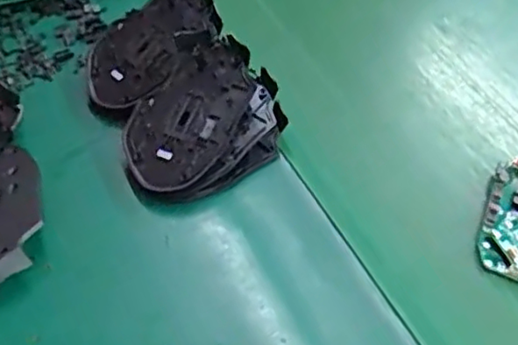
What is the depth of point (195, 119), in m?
0.397
